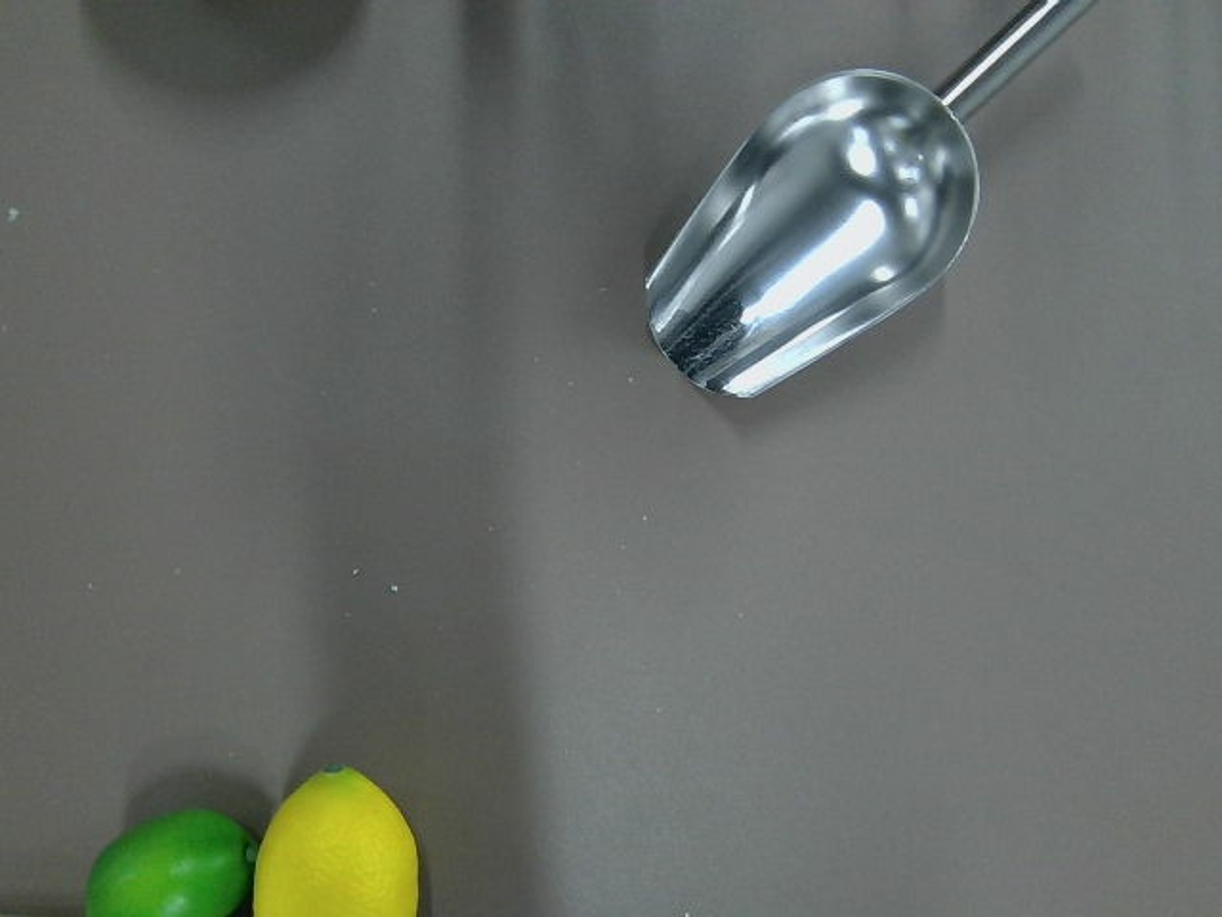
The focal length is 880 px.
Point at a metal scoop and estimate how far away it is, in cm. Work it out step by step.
Location: (842, 209)
Endpoints: (797, 95), (955, 253)
Span in pixels = sqrt((955 - 797)^2 + (253 - 95)^2) = 223 px
True span: about 9.1 cm
Depth = focal length * true span / span in pixels = 880 * 9.1 / 223 = 35.9 cm
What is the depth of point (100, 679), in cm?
40.5
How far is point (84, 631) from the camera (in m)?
0.41
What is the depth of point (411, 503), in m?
0.40
